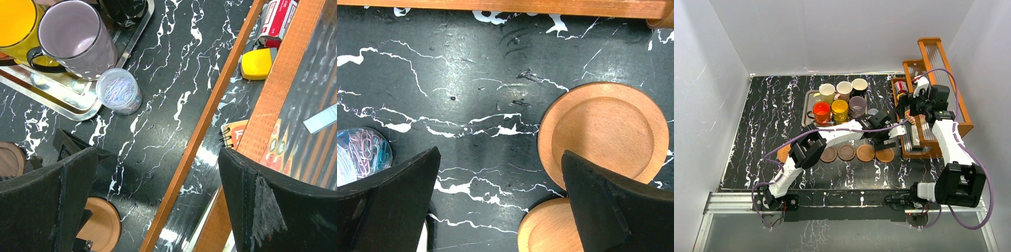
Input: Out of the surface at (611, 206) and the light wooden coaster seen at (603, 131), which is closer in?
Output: the surface at (611, 206)
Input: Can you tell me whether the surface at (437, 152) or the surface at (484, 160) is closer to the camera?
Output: the surface at (437, 152)
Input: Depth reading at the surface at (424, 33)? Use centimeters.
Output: 16.6 cm
